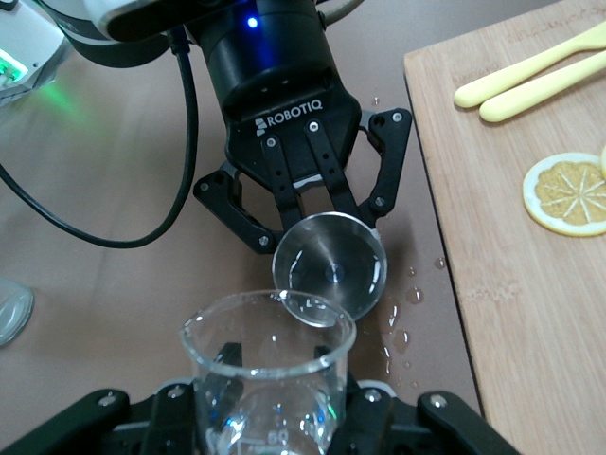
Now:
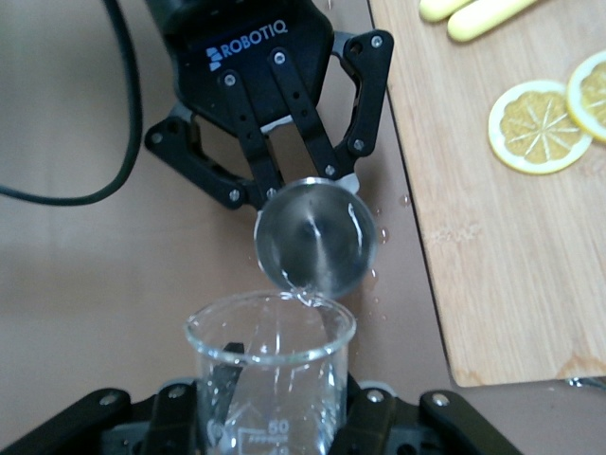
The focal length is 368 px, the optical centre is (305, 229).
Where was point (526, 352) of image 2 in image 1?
[590, 435]
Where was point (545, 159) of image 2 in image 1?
[586, 221]
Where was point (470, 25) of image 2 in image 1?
[499, 109]
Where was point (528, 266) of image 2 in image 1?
[579, 331]
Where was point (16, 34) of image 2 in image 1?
[123, 124]
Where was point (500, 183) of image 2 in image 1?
[539, 244]
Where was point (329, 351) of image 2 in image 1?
moved
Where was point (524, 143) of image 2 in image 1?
[561, 206]
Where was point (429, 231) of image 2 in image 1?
[464, 289]
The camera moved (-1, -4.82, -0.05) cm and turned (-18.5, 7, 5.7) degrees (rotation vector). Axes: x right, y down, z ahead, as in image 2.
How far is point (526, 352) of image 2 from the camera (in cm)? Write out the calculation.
Match in image 1: (590, 435)
Lens distortion: small
Corrected for the turn = (590, 435) rotated by (18.5, -7, -5.7) degrees = (511, 268)
Parallax in y = 268 − 352 = -84 px
Pixels from centre = 268 − 229 = 39 px
Depth = (focal length × move down − pixels from centre × move ahead) / parallax = (368 × (-4.82) − 39 × (-0.05)) / (-84) = (-1773.76 − (-1.95)) / (-84) = -1771.81 / (-84) = 21.1 cm
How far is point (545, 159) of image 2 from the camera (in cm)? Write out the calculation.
Match in image 1: (586, 221)
Lens distortion: small
Corrected for the turn = (586, 221) rotated by (18.5, -7, -5.7) degrees = (529, 77)
Parallax in y = 77 − 159 = -82 px
Pixels from centre = 77 − 229 = -152 px
Depth = (focal length × move down − pixels from centre × move ahead) / parallax = (368 × (-4.82) − (-152) × (-0.05)) / (-82) = (-1773.76 − 7.6) / (-82) = -1781.36 / (-82) = 21.7 cm
